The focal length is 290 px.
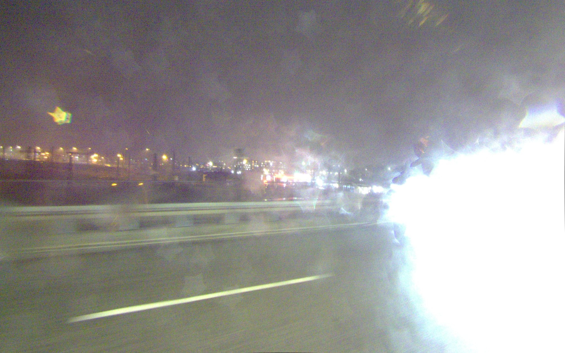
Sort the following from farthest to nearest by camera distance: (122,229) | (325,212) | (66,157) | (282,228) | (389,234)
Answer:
(66,157), (325,212), (282,228), (389,234), (122,229)

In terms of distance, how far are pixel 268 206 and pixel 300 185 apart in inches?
167

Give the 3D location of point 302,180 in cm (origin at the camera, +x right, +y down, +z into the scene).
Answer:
(81, 8, 1281)

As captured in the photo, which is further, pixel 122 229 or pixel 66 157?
pixel 66 157

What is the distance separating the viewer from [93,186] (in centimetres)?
919

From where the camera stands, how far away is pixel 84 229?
678cm

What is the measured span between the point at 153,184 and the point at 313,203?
5.51m

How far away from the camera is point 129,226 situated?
23.7ft

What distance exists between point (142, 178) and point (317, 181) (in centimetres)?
717

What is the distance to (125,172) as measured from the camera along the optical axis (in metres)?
22.8

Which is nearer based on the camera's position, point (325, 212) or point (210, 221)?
point (210, 221)

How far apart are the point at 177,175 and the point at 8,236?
188 inches

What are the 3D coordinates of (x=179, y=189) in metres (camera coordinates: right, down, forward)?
(-3.76, 0.36, 10.34)

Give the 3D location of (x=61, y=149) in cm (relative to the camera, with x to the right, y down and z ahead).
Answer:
(-2540, -315, 3297)

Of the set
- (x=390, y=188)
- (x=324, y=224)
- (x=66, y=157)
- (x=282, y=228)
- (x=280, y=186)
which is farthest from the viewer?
(x=66, y=157)

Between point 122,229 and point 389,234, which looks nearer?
point 122,229

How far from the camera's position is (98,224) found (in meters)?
7.35

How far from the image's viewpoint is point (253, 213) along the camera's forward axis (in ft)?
30.3

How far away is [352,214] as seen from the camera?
10.5 metres

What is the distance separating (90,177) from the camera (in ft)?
29.9

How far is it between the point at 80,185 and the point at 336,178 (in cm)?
1003

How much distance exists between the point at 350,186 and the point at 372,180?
1542 millimetres

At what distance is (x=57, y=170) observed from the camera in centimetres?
3188
